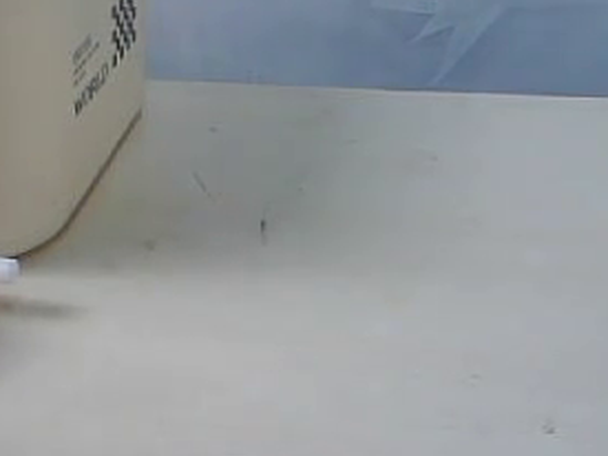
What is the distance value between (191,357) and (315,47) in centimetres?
42.2

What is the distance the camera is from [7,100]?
1.506 ft

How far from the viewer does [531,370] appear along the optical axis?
44.7 cm

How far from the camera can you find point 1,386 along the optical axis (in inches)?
16.83

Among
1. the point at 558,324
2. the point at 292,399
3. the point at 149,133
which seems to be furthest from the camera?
the point at 149,133

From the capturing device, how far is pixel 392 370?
44.3 cm

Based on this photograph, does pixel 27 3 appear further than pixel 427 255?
No

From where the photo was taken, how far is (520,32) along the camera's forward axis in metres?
0.795

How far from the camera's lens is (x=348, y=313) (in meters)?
0.477

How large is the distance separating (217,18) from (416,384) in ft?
1.492

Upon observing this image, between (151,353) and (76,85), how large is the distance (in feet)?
0.444

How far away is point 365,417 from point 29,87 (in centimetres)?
20.0

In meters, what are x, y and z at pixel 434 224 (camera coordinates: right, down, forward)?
(0.064, -0.002, 0.546)

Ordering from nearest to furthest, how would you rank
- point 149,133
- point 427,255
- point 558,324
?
1. point 558,324
2. point 427,255
3. point 149,133

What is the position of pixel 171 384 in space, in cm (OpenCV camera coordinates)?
(-5.3, 6.3, 43.2)

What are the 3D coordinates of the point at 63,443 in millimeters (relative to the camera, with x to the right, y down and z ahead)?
(-90, 81, 400)

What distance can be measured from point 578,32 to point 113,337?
1.525 feet

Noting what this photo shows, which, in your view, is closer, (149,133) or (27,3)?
(27,3)

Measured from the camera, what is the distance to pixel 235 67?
839mm

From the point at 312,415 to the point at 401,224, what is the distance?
0.153 m

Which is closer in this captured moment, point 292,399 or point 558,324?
point 292,399

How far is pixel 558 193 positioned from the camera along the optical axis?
1.884ft

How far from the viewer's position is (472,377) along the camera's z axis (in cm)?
44.2
